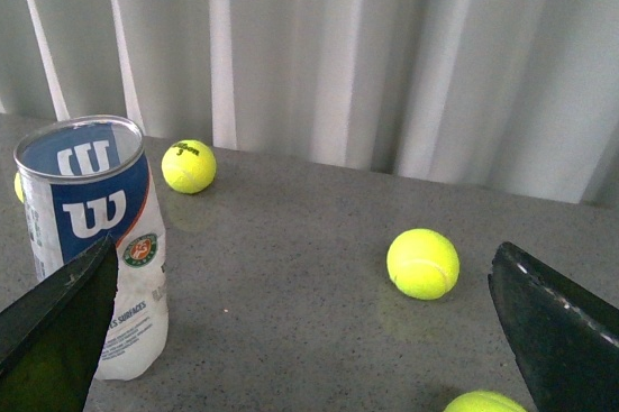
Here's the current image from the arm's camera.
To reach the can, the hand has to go left.
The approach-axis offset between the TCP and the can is 12.2 cm.
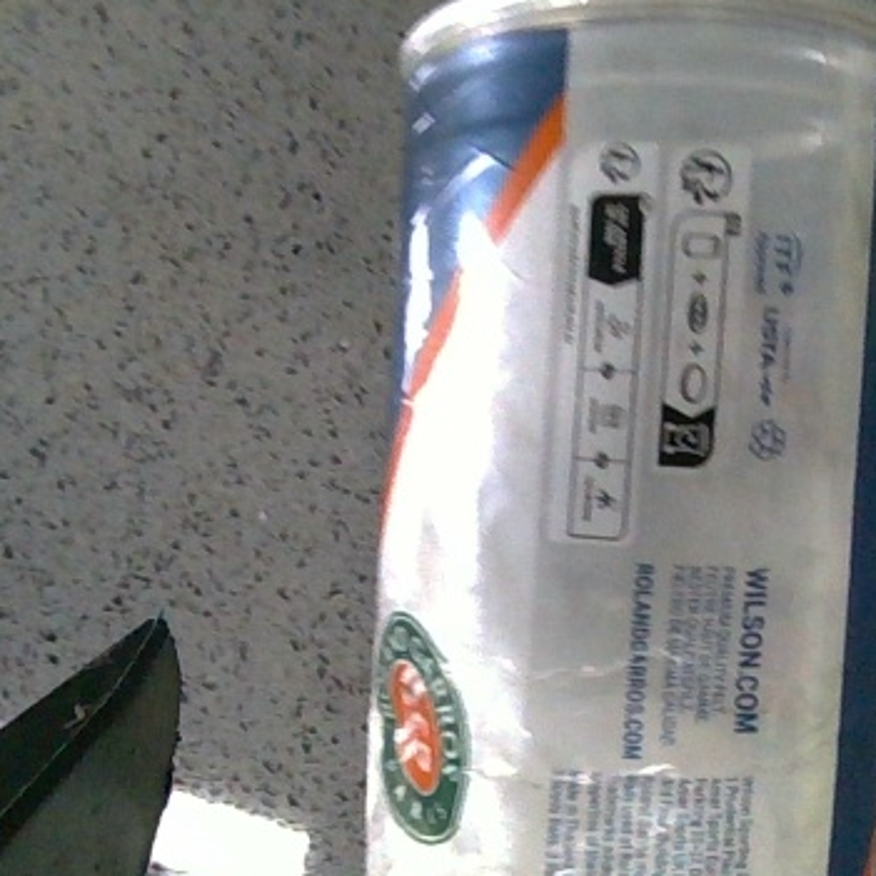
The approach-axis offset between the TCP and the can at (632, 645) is 0.9 cm.
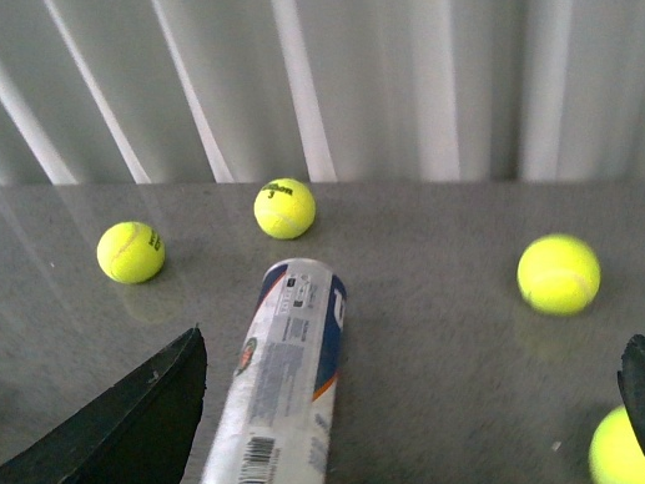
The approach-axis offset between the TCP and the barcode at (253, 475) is 10.2 cm.
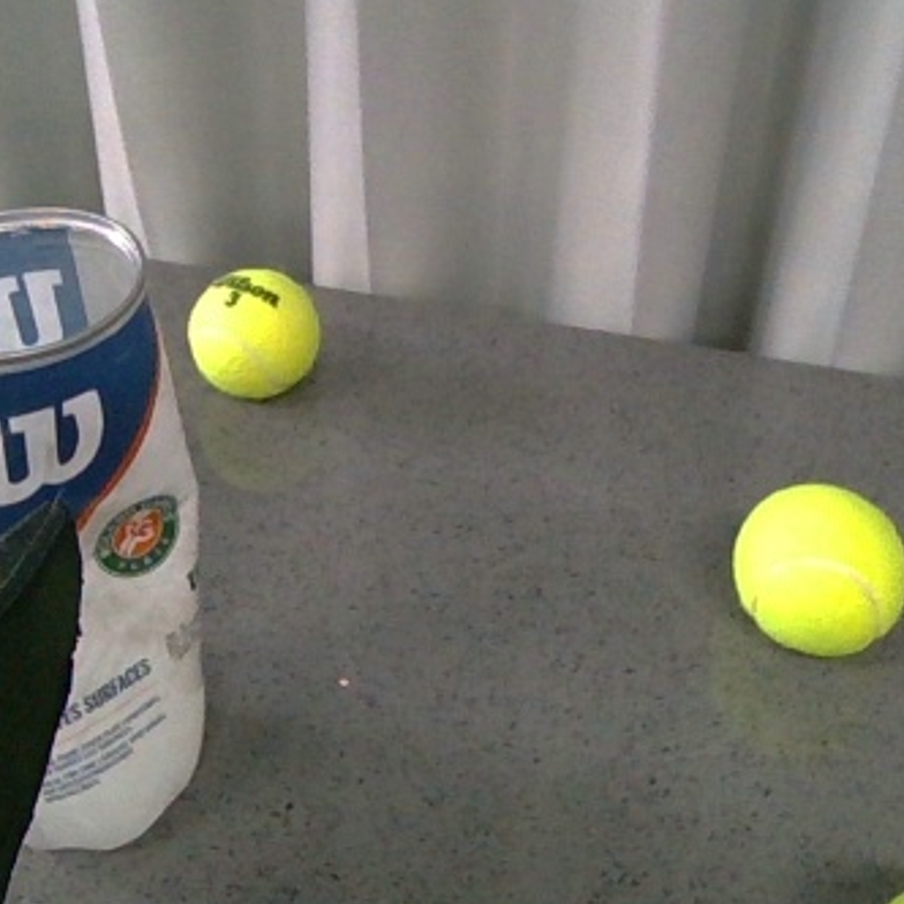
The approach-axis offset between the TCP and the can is 12.7 cm.
